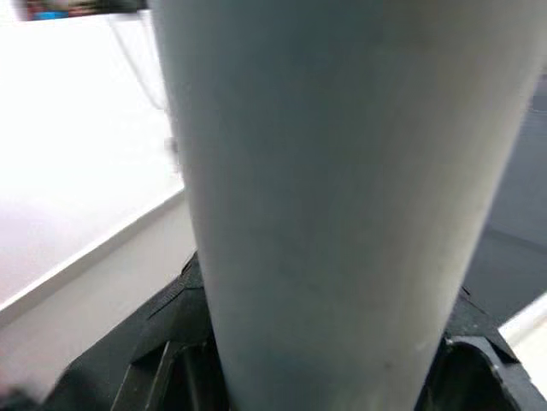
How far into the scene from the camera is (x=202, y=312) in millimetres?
66

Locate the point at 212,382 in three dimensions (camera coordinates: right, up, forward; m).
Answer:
(-0.011, -0.033, 0.063)

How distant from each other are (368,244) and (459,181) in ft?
0.048

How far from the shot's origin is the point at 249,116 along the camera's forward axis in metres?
0.043

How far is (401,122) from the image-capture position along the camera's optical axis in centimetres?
4.1

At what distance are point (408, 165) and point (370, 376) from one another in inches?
1.41

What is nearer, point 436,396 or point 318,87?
point 318,87

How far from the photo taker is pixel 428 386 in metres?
0.064

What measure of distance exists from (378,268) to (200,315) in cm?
3.5

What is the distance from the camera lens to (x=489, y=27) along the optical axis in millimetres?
38

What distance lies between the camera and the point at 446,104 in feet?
0.134

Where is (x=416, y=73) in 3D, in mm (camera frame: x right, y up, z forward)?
(16, 14, 39)

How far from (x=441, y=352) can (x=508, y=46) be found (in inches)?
1.97

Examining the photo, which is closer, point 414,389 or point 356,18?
point 356,18

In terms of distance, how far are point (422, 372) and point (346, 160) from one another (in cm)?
4.3

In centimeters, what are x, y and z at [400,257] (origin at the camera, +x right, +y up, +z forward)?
(1.8, -0.8, 5.0)

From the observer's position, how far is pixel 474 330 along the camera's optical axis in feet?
0.208

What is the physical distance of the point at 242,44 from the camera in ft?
0.130

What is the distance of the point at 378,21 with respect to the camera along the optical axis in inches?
1.44
